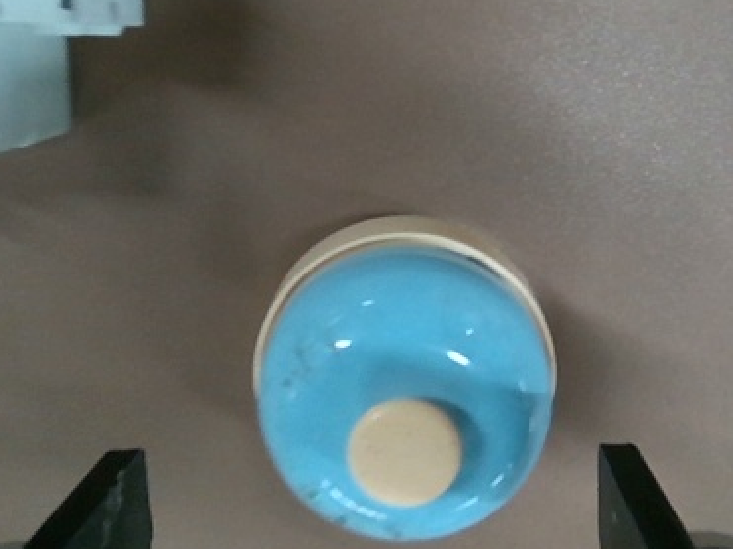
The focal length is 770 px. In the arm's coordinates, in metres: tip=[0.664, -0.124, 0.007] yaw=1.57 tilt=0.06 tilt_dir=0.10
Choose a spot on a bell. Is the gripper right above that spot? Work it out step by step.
Bell: at (404, 405)
Spot straight below the gripper: (372, 461)
Error right in the image ~ 0.007 m
Error up in the image ~ 0.025 m
Image right, in the arm's axes = (cos(yaw), sin(yaw)) = (cos(1.57), sin(1.57)) = (0.001, 1.000)
Image up, in the arm's axes = (-sin(yaw), cos(yaw)) = (-1.000, 0.001)
Move = error right * image right + error up * image up = 0.007 * (0.001, 1.000) + 0.025 * (-1.000, 0.001) = (-0.025, 0.007) m
Goal = tip + move = (0.664, -0.124) + (-0.025, 0.007) = (0.639, -0.117) m
Distance to move = sqrt((-0.025)**2 + 0.007**2) = 0.026 m
Lined up (within 0.02 m)? 0.026 >= 0.02, so no
